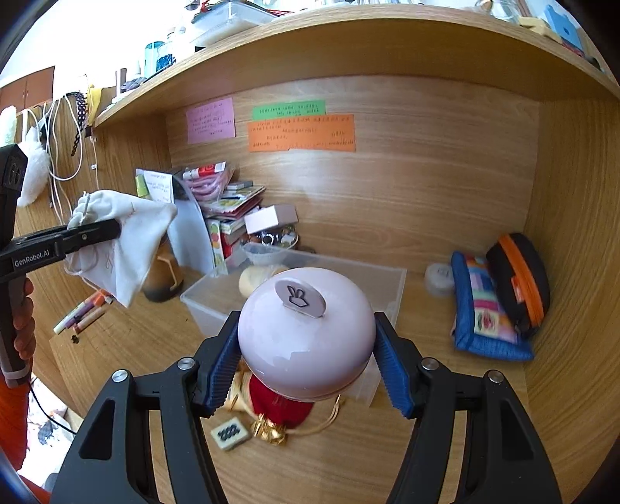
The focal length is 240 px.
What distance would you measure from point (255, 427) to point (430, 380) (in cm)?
19.1

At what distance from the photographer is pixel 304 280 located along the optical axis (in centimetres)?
10.3

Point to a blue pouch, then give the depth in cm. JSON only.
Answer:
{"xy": [485, 306], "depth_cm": 23.6}

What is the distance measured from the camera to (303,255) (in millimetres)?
352

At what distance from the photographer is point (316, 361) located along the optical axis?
0.265 ft

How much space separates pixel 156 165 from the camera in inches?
18.88

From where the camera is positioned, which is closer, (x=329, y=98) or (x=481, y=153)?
(x=481, y=153)

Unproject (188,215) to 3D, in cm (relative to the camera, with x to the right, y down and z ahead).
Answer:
(-22.0, -7.9, 40.2)

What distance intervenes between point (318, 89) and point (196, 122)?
0.968ft

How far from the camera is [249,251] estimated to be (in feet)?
1.309

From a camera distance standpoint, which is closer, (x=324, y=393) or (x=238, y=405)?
(x=324, y=393)

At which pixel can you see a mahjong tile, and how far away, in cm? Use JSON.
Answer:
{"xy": [229, 434], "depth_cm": 17.9}

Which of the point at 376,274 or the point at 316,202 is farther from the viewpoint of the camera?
the point at 316,202

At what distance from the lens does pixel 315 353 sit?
0.267 feet

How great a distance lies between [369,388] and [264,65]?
38.0 centimetres

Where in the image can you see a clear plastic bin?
(217, 306)

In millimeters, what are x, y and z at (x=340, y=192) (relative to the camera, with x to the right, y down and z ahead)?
(60, -114, 406)

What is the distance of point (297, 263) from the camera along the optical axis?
36.6cm

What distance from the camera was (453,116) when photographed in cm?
26.1

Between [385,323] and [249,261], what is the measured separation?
1.091 ft

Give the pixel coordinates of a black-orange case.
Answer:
(519,278)
